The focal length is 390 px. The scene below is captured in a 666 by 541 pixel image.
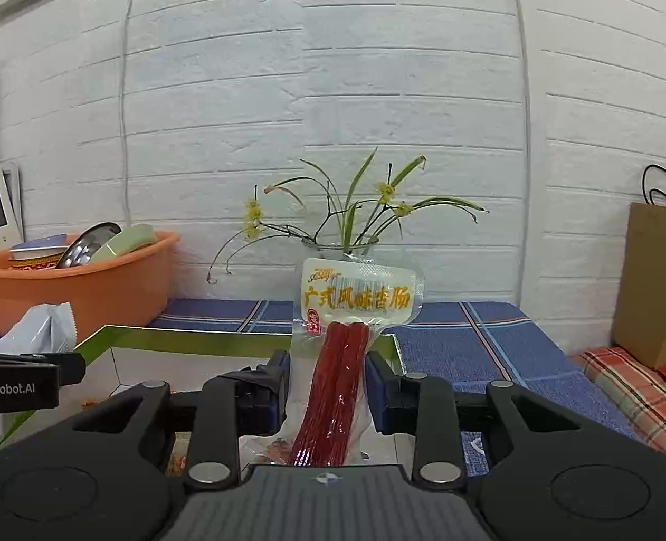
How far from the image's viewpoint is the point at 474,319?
537 millimetres

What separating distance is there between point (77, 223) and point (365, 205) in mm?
534

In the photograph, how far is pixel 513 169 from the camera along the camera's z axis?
54.8cm

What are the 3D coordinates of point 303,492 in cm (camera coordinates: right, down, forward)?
(-0.4, 3.2, 5.0)

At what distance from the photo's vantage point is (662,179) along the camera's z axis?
20.14 inches

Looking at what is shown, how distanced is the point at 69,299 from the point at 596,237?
2.536 ft

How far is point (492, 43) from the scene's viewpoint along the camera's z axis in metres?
0.498

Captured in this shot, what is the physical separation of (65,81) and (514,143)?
807 millimetres

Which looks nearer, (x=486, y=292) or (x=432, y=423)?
(x=432, y=423)

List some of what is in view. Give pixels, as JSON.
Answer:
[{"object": "clear sausage packet", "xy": [341, 372]}]

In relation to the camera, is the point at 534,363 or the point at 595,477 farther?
the point at 534,363

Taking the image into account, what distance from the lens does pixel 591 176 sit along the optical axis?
20.99 inches

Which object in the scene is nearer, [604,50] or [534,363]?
[534,363]

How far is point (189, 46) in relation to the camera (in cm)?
53.5

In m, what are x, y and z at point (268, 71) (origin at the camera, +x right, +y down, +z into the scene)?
(-0.098, -0.302, 0.540)

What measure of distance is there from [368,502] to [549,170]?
0.624 m

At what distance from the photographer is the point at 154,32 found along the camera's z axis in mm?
529

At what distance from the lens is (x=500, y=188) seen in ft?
1.828
